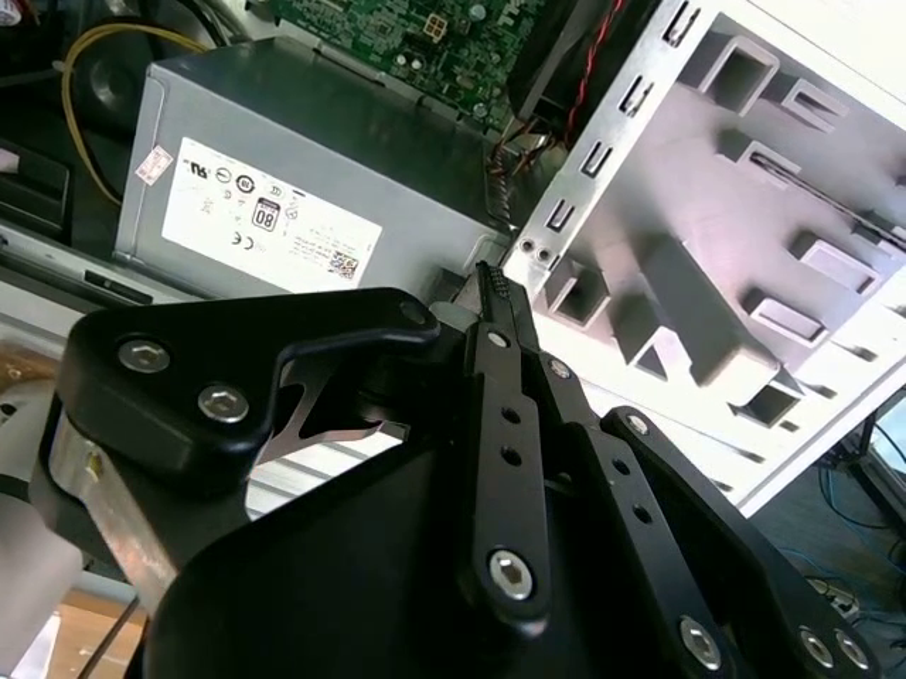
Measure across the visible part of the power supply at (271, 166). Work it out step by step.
Actual span ≈ 15.0 cm
Edges: (131, 166), (483, 168)
Span in the image = √((483 - 131)² + (168 - 166)²) = 352 px
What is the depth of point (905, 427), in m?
1.312
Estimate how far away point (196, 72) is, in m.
0.197
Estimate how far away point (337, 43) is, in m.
0.306
